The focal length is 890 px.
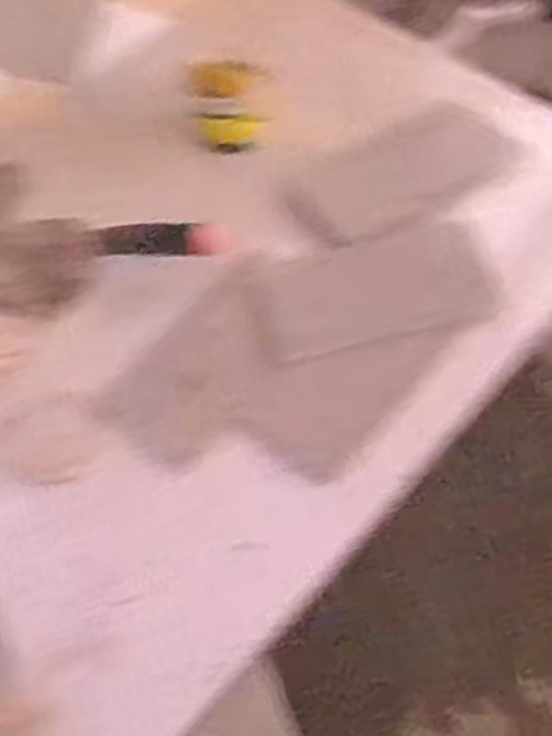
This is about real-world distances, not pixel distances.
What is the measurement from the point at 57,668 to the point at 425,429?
1.087 ft

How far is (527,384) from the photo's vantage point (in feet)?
5.139

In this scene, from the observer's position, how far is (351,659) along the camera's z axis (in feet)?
4.600

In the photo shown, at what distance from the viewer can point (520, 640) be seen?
147.0 centimetres

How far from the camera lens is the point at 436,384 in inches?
29.06

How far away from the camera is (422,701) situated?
4.613ft

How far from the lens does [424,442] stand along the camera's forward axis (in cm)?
73.1

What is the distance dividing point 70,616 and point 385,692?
0.854 m

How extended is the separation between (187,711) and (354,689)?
793 mm

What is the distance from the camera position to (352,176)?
91.5cm

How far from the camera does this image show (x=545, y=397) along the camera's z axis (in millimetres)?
1582

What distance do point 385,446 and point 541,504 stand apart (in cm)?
90.3

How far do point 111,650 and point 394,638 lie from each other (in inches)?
33.20

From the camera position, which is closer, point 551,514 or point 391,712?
point 391,712

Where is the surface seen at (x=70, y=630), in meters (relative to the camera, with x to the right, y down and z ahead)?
(-0.148, 0.191, 0.673)

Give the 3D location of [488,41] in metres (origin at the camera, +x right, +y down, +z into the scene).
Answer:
(0.322, -0.493, 1.302)

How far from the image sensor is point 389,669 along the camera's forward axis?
4.627 feet

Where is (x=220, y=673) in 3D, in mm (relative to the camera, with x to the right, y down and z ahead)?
(-39, 225, 674)

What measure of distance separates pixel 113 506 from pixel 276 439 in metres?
0.138
